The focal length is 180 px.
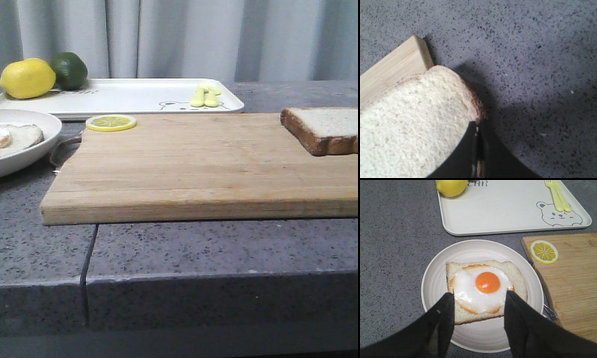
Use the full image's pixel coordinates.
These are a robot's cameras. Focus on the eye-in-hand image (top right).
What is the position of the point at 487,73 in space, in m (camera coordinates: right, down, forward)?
(0.010, -0.010, 0.164)

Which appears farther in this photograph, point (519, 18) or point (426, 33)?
point (426, 33)

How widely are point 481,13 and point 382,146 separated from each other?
0.149 meters

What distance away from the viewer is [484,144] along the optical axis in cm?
8.4

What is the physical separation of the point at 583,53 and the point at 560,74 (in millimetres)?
21

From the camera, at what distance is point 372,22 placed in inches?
10.21

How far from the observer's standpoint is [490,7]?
7.01 inches

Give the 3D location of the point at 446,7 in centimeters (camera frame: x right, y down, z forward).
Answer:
(-3.4, -8.5, 20.3)

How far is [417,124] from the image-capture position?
5.54 inches

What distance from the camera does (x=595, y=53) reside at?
0.131 meters

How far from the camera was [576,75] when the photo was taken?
5.25 inches

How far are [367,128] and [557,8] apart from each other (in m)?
0.191

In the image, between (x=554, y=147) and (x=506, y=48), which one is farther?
(x=506, y=48)

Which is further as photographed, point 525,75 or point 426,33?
point 426,33

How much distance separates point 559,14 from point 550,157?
0.110 m

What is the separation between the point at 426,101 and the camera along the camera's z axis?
5.57 inches

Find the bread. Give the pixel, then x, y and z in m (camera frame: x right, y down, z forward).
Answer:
(408, 125), at (-0.054, 0.032, 0.144)

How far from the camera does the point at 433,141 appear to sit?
5.20 inches
